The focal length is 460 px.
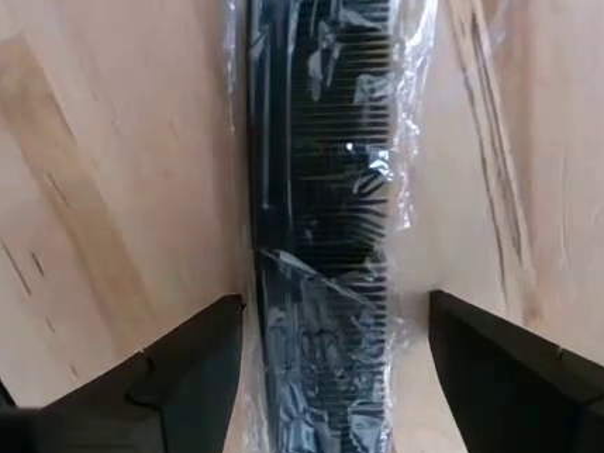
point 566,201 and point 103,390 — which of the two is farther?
point 566,201

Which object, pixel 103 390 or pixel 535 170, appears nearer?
pixel 103 390

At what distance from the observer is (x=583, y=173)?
0.091 meters

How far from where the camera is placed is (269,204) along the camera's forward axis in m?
0.093

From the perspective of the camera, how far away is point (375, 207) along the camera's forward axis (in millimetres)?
93

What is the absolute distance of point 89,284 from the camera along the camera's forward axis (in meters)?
0.104

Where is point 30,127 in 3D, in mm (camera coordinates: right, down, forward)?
(-56, -20, 94)

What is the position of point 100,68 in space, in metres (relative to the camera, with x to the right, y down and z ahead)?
(-0.039, -0.031, 0.089)

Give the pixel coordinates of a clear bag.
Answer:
(320, 231)

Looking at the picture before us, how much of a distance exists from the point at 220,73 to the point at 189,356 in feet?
0.173

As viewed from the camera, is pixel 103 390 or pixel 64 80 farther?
pixel 64 80

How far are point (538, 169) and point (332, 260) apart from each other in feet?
0.148

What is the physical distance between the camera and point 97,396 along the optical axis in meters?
0.060

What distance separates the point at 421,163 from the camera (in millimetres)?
92

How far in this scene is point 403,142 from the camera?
0.091 metres

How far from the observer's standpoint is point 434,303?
102mm

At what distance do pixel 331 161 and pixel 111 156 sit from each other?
0.046 meters

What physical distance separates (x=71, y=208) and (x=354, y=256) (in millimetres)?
62
